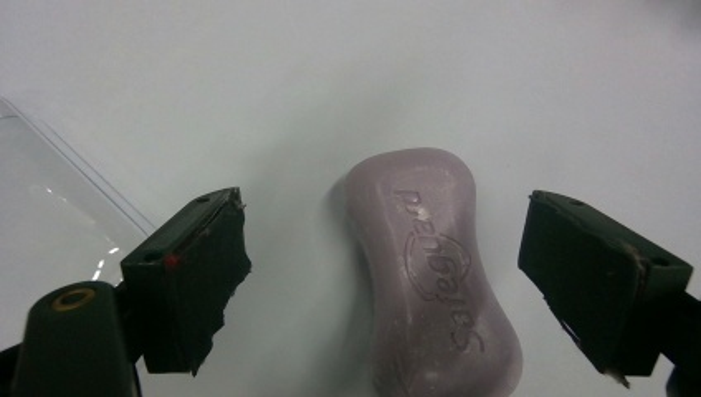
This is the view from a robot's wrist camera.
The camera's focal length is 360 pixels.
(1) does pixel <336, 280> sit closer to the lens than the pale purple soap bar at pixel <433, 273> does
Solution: no
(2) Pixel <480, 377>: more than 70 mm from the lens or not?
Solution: yes
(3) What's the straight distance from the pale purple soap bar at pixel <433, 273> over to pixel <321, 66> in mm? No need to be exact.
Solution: 118
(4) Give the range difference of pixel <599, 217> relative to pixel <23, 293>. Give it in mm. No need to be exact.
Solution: -68
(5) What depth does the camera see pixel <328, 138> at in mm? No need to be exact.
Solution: 169
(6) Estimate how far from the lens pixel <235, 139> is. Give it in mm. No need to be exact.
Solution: 169
